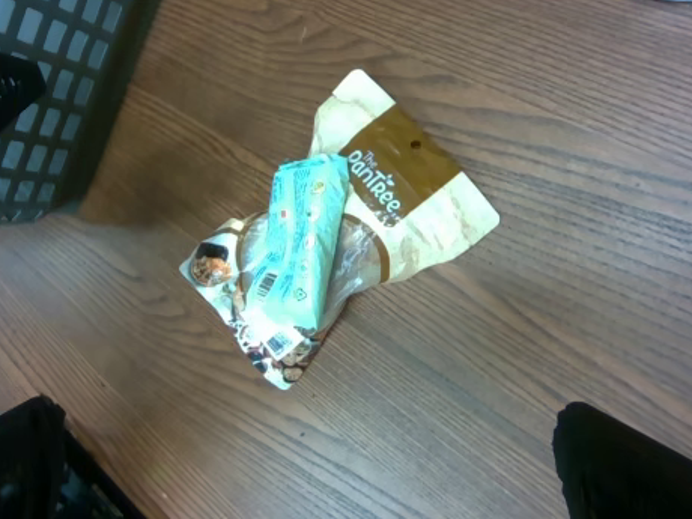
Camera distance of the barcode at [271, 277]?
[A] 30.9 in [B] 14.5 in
B
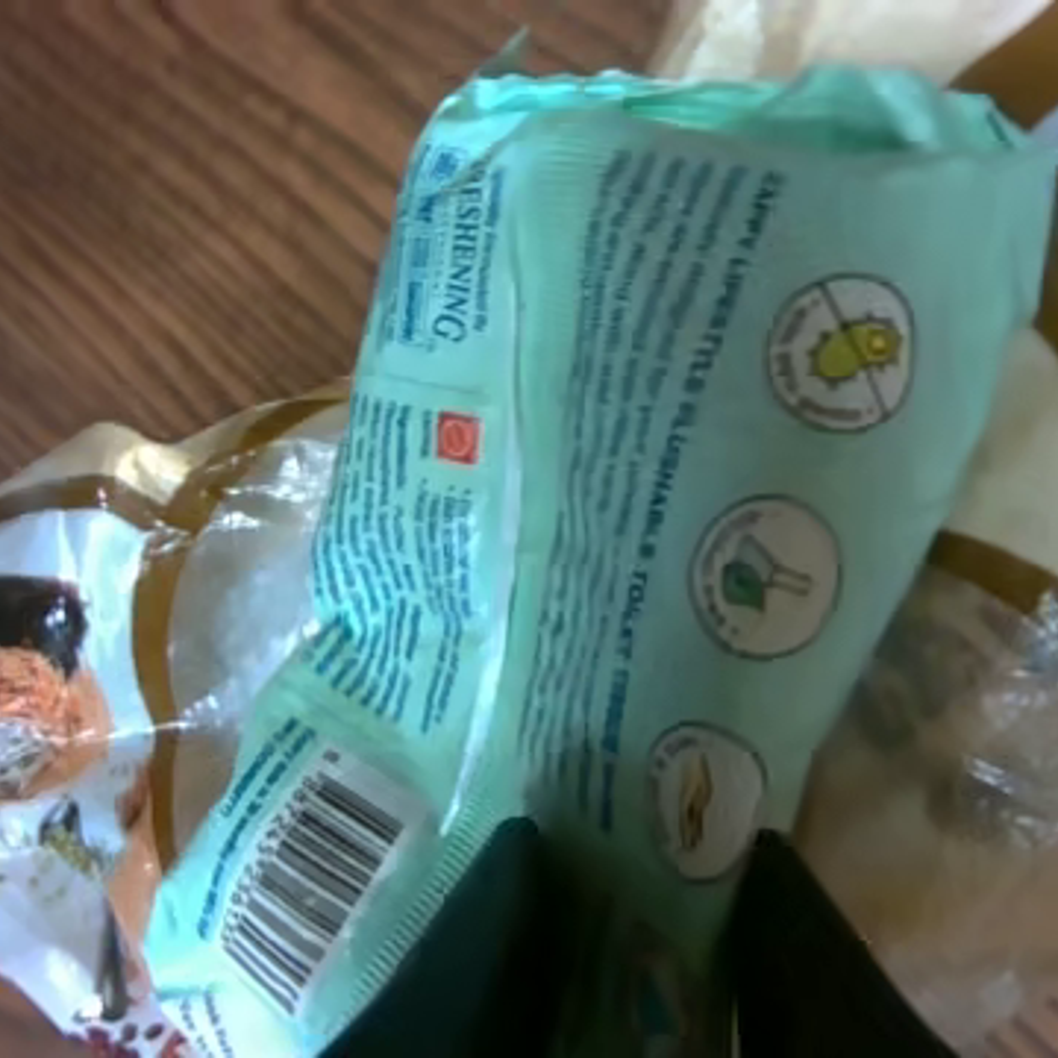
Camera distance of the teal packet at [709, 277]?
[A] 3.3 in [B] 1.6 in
A
